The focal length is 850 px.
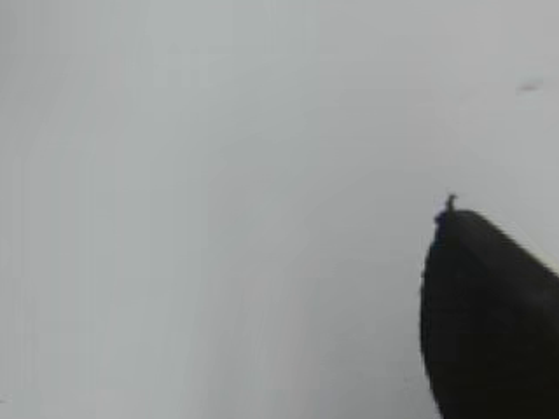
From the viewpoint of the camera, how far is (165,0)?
41.5 cm

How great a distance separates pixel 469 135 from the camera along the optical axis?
37.9 cm

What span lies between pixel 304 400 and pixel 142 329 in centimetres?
7.0

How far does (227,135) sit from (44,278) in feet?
0.330

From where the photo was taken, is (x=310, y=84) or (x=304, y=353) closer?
(x=304, y=353)

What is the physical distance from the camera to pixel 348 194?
370 mm

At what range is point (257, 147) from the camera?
1.248 feet

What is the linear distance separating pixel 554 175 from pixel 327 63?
0.109m

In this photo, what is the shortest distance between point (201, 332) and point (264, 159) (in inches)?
3.16

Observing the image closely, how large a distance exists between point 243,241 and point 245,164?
0.036m

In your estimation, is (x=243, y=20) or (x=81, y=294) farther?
(x=243, y=20)

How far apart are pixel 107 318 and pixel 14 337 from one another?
38mm

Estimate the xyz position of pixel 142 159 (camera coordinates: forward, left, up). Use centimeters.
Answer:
(38.0, 6.1, 2.2)

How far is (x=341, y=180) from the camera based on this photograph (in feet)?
1.222

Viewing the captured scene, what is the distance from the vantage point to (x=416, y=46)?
0.399 m

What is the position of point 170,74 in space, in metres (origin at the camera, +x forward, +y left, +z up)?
(0.397, 0.051, 0.064)

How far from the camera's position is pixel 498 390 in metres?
0.102

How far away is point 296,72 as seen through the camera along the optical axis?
1.298 feet

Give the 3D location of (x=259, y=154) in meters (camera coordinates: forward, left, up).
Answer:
(0.379, 0.009, 0.024)

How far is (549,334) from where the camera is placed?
91 mm
